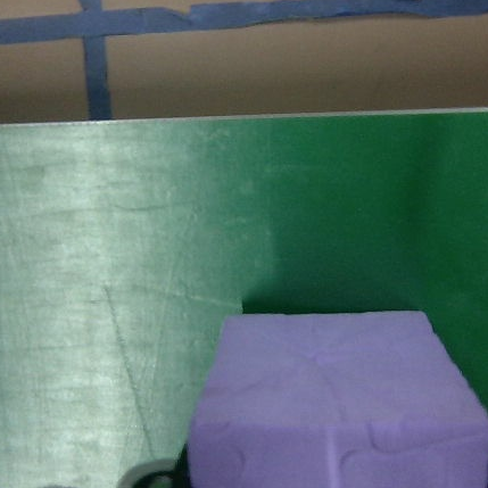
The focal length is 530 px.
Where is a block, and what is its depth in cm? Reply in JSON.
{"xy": [340, 416], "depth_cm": 11.4}
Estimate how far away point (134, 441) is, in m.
0.176
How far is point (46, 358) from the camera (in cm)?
17.3
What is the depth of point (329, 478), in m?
0.112
